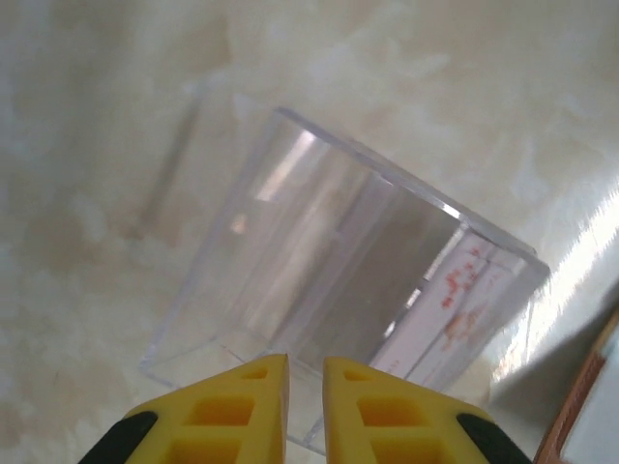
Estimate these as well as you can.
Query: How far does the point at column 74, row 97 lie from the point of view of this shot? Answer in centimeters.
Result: Approx. 17.9 centimeters.
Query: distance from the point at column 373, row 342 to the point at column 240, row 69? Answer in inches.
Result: Approx. 5.5 inches.
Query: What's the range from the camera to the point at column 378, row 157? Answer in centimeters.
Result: Approx. 16.5 centimeters.
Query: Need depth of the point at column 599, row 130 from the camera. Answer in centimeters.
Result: Approx. 15.0 centimeters.
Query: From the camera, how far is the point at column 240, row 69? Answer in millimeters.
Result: Approx. 165 millimeters.
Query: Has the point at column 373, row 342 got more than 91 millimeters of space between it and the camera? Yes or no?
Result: Yes.
